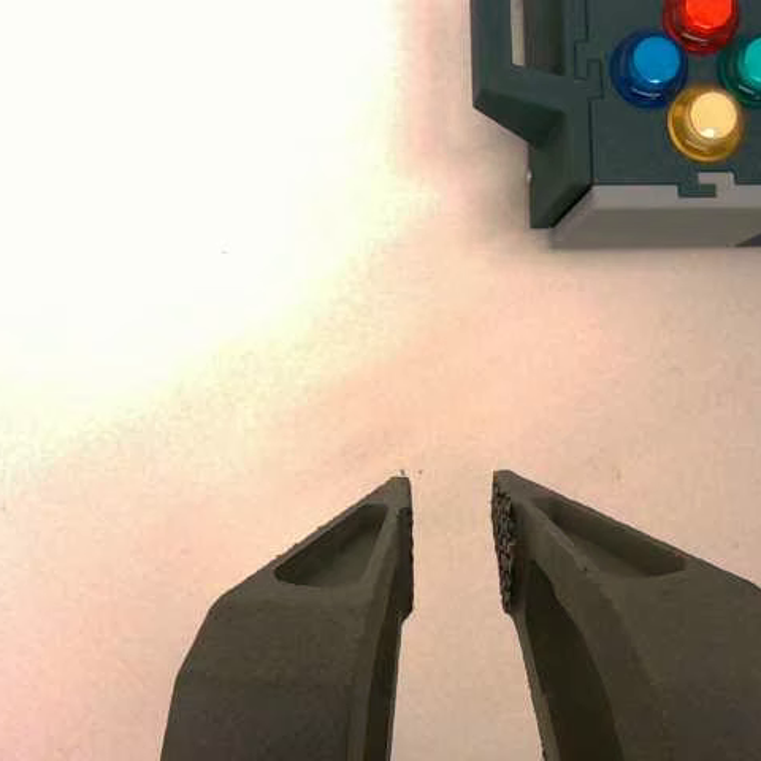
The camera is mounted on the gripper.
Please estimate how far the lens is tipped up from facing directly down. Roughly 3°.
